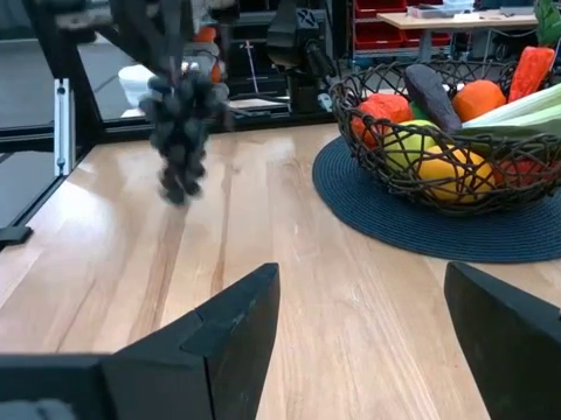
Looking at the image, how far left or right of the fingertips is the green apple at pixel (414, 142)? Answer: 7.1 cm right
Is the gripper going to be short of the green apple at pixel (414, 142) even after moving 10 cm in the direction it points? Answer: yep
